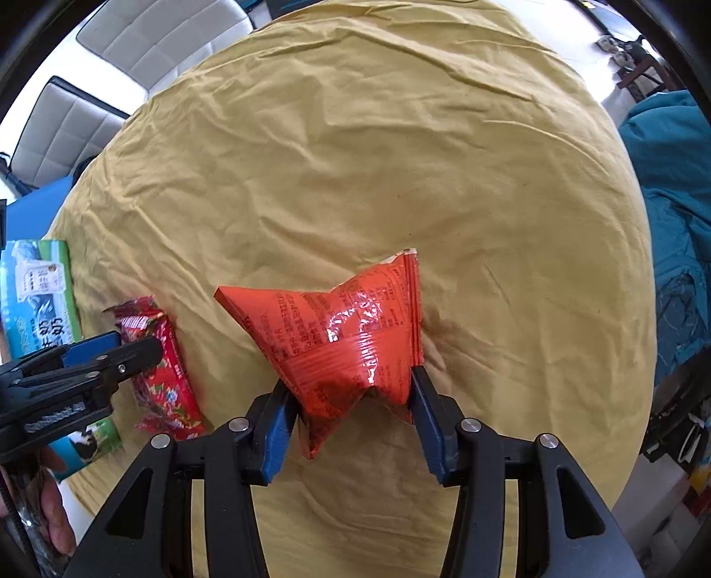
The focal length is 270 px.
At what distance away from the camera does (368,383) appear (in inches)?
3.46

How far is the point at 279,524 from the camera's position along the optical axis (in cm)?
16.5

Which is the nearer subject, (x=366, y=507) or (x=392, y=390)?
(x=392, y=390)

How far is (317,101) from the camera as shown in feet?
0.394

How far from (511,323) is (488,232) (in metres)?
0.046

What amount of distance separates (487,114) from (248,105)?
0.138 metres

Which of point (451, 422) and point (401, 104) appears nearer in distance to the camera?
point (451, 422)

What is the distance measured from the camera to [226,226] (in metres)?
0.143

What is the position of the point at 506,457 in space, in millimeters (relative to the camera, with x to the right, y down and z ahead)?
(45, 45, 61)

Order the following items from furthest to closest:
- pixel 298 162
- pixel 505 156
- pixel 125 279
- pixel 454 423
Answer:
pixel 125 279
pixel 298 162
pixel 505 156
pixel 454 423

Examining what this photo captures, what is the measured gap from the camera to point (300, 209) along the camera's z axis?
0.435 feet

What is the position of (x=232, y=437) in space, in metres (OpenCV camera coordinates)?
(-0.034, 0.039, 0.066)

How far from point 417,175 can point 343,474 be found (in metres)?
0.172

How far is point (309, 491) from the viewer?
152 mm

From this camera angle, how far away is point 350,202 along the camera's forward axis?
4.99 inches

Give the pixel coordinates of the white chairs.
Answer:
(147, 40)

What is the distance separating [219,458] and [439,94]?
0.573 feet

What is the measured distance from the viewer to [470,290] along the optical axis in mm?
120

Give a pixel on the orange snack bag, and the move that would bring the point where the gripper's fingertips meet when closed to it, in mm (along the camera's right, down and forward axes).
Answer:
(342, 342), offset (-4, -23, -42)
